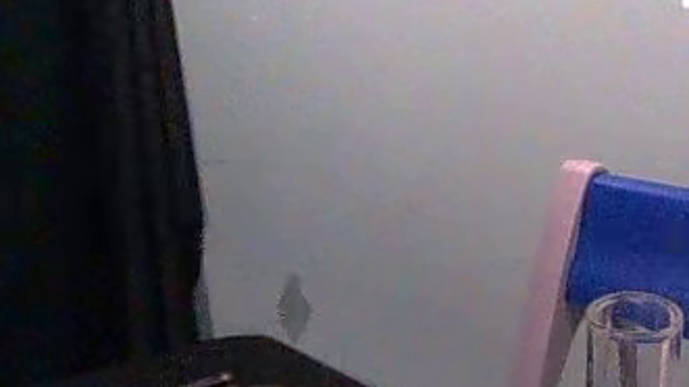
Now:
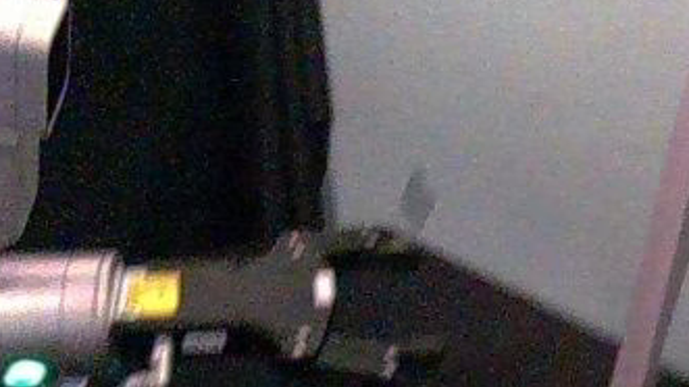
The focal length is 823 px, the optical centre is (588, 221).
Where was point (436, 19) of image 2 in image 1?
[306, 132]
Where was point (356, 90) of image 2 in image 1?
[226, 199]
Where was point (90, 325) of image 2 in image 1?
out of view
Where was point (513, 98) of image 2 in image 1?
[386, 213]
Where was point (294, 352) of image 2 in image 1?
out of view
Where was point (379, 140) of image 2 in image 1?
[251, 250]
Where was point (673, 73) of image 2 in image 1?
[540, 193]
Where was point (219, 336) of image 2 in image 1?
out of view
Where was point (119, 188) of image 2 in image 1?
out of view
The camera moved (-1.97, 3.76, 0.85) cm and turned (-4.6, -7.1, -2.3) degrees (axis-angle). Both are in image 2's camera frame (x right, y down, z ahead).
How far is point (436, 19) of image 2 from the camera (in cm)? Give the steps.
In image 1: (306, 132)
Lens distortion: small
With the camera's turn undone = (306, 132) rotated by (4.6, 7.1, 2.3) degrees = (418, 59)
Shift in y = 59 - 19 = 40 px
Pixels from centre = 59 - 221 = -162 px
Depth = (focal length · move down - pixels from centre · move ahead) / shift = (823 · 3.76 - (-162) · 0.85) / 40 = (3094.48 - (-137.7)) / 40 = 3232.18 / 40 = 80.8 cm
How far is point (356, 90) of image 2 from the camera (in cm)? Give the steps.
In image 1: (226, 199)
Lens distortion: small
With the camera's turn undone = (226, 199) rotated by (4.6, 7.1, 2.3) degrees = (343, 123)
Shift in y = 123 - 90 = 33 px
Pixels from centre = 123 - 221 = -98 px
Depth = (focal length · move down - pixels from centre · move ahead) / shift = (823 · 3.76 - (-98) · 0.85) / 33 = (3094.48 - (-83.3)) / 33 = 3177.78 / 33 = 96.3 cm
